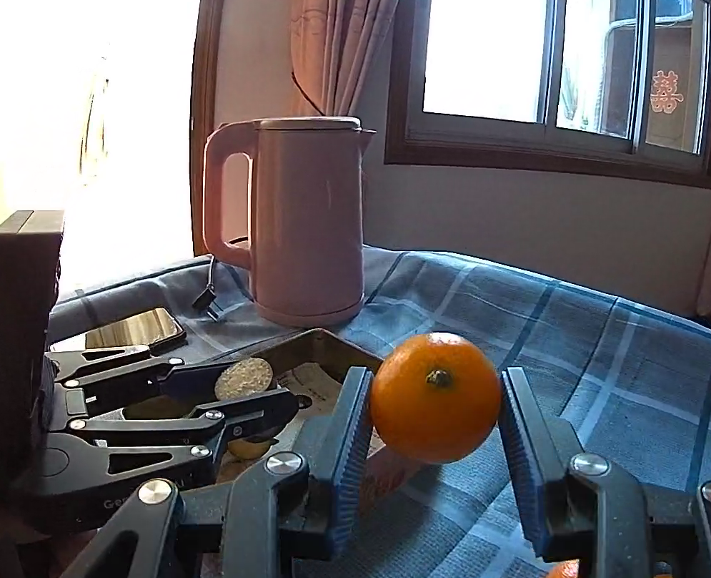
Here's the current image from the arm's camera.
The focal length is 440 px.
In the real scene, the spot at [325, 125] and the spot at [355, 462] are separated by 393 mm, point to point.
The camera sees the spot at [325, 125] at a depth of 427 mm.
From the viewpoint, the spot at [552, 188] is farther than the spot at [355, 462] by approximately 1298 mm.
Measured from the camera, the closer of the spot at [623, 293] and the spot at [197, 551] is the spot at [197, 551].
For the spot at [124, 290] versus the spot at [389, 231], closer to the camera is the spot at [124, 290].
